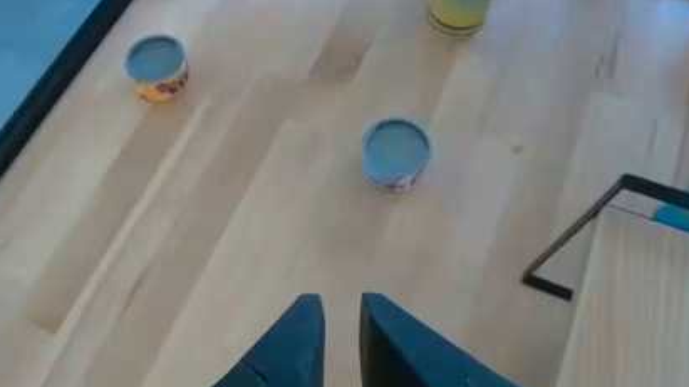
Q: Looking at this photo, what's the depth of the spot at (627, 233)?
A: It's 36.3cm away.
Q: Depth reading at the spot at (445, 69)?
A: That's 61.3cm.
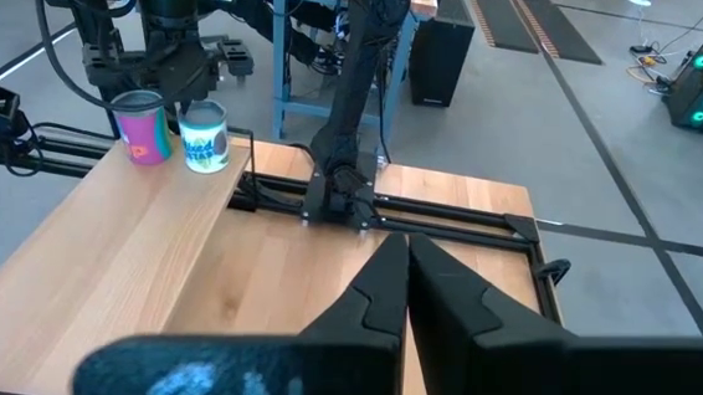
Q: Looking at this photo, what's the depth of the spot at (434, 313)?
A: It's 7.9cm away.
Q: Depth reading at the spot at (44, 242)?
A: That's 47.8cm.
